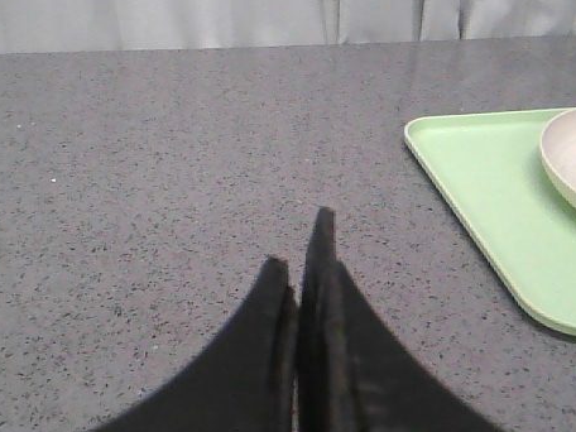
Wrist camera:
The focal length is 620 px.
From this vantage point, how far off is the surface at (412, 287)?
Somewhere near 38.8 cm.

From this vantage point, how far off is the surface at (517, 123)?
Somewhere near 56.9 cm.

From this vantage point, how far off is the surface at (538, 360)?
Somewhere near 34.2 cm.

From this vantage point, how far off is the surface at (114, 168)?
Somewhere near 49.9 cm.

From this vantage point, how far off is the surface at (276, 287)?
Somewhere near 11.0 cm.

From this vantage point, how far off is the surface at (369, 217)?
Somewhere near 44.9 cm.

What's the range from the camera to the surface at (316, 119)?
Roughly 58.0 cm from the viewpoint.

